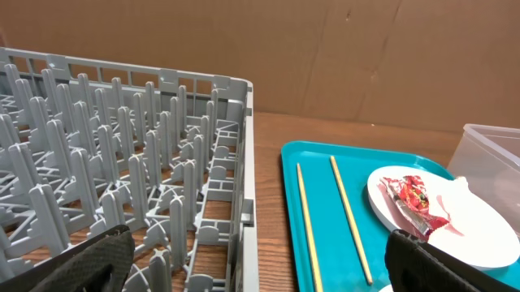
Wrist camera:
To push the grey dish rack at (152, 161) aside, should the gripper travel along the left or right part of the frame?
left

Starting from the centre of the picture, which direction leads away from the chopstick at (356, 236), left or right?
left

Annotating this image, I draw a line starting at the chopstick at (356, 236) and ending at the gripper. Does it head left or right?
left

